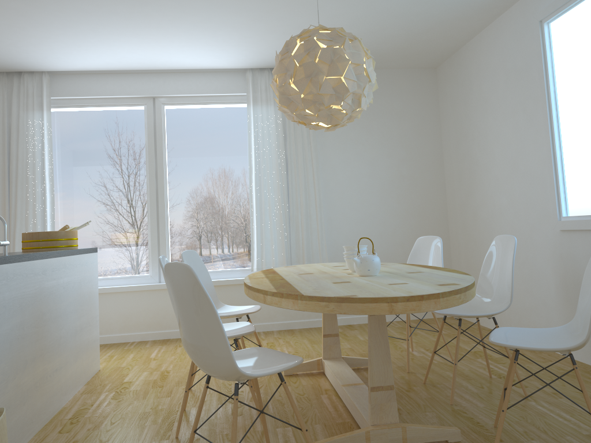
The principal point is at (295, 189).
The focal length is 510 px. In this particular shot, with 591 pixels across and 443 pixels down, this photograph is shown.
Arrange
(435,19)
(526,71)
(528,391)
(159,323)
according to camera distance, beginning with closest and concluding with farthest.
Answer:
1. (528,391)
2. (526,71)
3. (435,19)
4. (159,323)

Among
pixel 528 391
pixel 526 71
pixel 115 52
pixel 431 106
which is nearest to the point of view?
pixel 528 391

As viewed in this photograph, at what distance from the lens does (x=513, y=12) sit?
4098mm

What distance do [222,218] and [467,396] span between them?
3.10 meters

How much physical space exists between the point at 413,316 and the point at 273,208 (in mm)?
1869

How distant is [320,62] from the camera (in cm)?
282

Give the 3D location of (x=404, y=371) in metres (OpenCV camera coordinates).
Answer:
(0.75, 1.24, 3.49)

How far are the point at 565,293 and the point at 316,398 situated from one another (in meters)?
1.94

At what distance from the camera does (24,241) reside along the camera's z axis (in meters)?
3.65

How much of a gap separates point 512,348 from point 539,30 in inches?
99.5

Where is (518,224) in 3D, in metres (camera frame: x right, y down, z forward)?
(1.82, 0.29, 4.17)

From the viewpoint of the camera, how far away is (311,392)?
3136mm

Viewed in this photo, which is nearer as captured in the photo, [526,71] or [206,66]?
[526,71]

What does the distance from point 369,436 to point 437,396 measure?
0.84m

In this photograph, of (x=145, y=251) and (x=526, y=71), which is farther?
(x=145, y=251)

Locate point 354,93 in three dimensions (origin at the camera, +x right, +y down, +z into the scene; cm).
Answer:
(33, -54, 289)

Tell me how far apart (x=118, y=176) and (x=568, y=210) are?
4.09 metres

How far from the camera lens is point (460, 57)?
507cm

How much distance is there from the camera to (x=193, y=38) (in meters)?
4.43

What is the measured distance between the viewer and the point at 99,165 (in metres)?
5.22

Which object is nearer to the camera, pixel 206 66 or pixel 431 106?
pixel 206 66

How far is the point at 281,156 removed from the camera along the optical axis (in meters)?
5.26

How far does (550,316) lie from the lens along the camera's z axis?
3.79m
